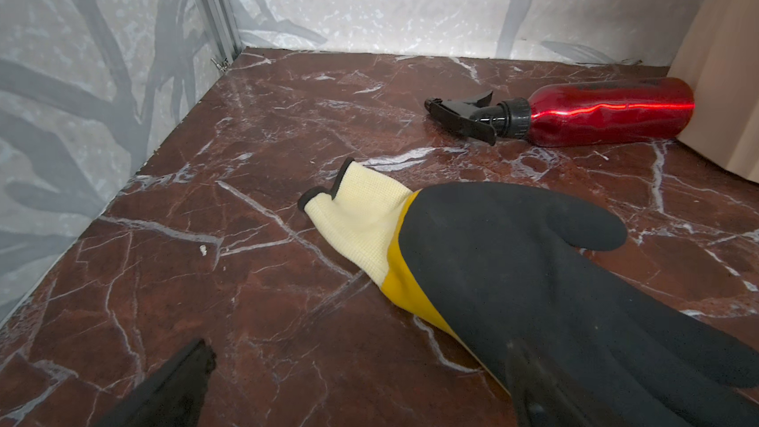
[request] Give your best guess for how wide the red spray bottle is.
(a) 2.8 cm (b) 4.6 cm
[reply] b
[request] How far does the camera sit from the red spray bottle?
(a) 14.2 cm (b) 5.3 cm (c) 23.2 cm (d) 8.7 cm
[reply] c
